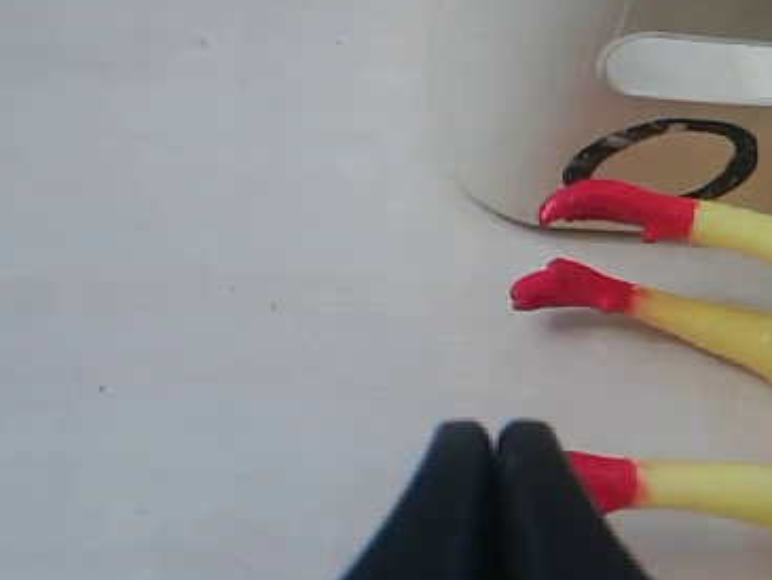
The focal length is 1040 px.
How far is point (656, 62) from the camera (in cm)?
43.5
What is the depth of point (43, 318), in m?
0.35
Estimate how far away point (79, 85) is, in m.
0.40
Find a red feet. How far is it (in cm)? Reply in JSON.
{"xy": [665, 216], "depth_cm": 31.5}
